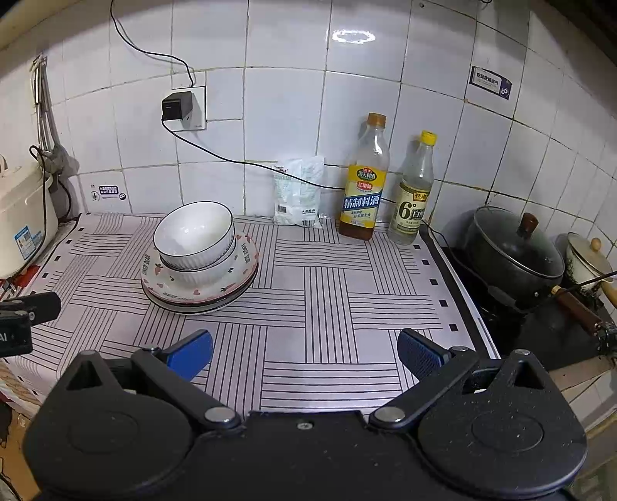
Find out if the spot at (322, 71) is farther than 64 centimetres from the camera no
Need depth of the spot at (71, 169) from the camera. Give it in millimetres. Depth: 527 millimetres.
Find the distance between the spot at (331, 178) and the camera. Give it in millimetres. Estimated at 599 millimetres.
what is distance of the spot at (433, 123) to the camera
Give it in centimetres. The spot at (433, 123) sits about 51.0 centimetres away.
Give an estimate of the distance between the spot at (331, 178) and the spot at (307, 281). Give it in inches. It comes to 9.7 inches.
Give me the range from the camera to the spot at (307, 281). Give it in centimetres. It's roughly 49.3 centimetres from the lens.
